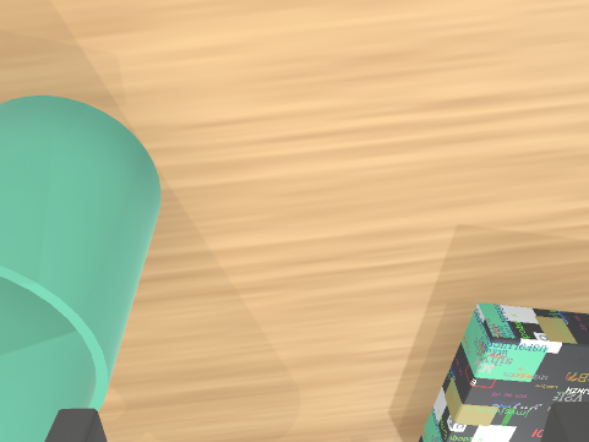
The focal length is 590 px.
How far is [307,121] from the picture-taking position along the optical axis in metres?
0.223

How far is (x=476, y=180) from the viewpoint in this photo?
23.9 cm

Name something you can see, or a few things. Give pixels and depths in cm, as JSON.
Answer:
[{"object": "mug", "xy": [44, 233], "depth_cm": 15.5}, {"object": "box", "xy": [570, 363], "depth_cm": 26.5}]

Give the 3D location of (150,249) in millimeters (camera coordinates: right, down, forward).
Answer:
(-61, 12, 252)

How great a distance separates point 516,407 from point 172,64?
220 millimetres

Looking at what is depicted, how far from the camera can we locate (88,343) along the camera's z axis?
6.01 inches

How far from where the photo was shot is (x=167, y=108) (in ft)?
0.717

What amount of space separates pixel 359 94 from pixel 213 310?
0.119 metres

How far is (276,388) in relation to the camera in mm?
301

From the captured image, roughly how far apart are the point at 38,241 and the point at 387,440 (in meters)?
0.241

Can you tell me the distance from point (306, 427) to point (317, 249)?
0.118m

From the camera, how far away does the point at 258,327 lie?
0.912 ft

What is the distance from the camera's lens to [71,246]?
159 millimetres

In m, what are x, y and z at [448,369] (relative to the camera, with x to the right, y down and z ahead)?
(0.079, 0.076, 0.299)

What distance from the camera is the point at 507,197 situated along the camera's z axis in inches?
9.62
